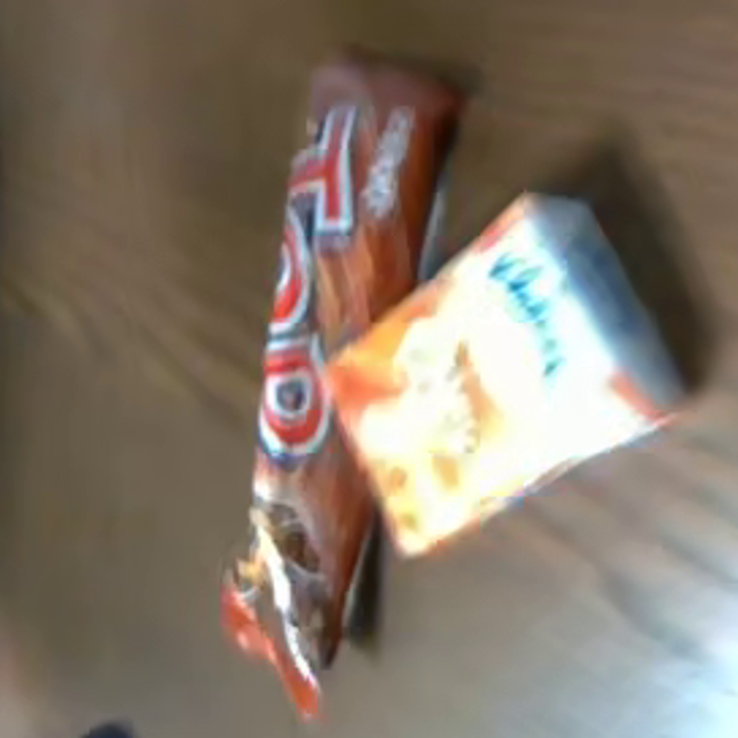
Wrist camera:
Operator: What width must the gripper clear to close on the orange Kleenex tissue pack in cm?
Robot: 4.9 cm.
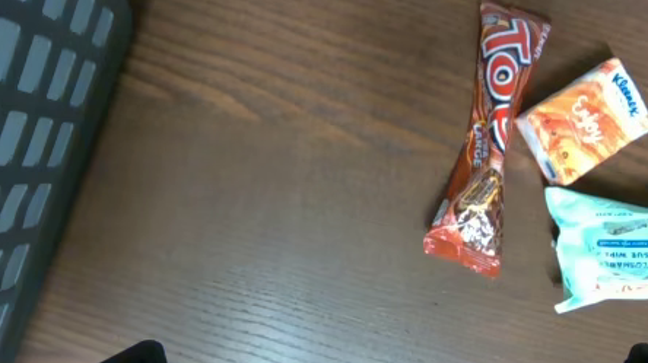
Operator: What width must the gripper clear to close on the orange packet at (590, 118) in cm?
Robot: 5.2 cm.
